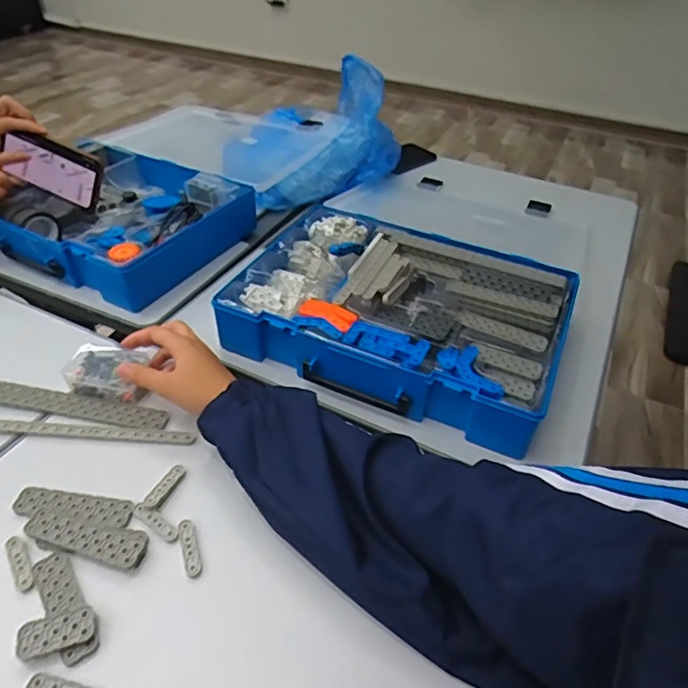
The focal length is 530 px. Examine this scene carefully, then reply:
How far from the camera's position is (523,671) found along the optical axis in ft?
1.188

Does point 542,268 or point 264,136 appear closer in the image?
point 542,268

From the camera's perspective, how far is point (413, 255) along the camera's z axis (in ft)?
2.202

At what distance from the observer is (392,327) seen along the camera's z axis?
572 millimetres

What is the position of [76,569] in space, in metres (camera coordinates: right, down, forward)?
(-0.210, 0.177, 0.416)

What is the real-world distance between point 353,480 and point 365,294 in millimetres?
248

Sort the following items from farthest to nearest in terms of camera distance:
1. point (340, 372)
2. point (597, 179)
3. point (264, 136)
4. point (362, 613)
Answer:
1. point (597, 179)
2. point (264, 136)
3. point (340, 372)
4. point (362, 613)

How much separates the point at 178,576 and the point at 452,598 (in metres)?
0.211

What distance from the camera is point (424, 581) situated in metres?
0.389

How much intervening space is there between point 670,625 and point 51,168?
2.730ft

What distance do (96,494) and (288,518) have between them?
17.7 cm

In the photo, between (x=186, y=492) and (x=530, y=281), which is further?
(x=530, y=281)

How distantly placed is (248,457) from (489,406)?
220 millimetres

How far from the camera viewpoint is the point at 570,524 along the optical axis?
318 mm

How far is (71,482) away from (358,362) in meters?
0.282

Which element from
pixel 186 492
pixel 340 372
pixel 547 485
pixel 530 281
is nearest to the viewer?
pixel 547 485

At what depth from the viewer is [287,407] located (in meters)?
0.475

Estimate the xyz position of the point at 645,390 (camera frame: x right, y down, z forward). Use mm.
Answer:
(811, 124, 1430)

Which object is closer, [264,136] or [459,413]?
[459,413]

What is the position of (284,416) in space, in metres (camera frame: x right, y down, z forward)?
(-0.052, 0.064, 0.467)

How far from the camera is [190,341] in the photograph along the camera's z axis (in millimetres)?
533

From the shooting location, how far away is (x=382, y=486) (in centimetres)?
41.6

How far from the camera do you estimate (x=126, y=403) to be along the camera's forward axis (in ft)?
1.772
